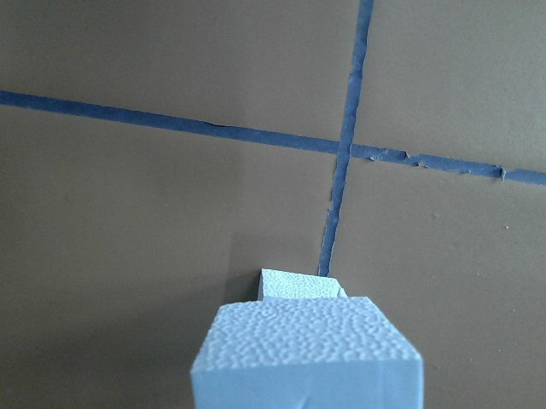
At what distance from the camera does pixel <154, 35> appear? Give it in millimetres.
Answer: Approx. 282mm.
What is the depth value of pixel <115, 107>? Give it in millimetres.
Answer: Approx. 286mm.
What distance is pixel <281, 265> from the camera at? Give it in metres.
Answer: Approx. 0.31m.
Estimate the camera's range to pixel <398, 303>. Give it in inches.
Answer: Approx. 12in.
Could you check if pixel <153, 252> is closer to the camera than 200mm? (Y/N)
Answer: N.
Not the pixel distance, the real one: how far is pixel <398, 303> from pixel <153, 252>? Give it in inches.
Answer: Approx. 8in.
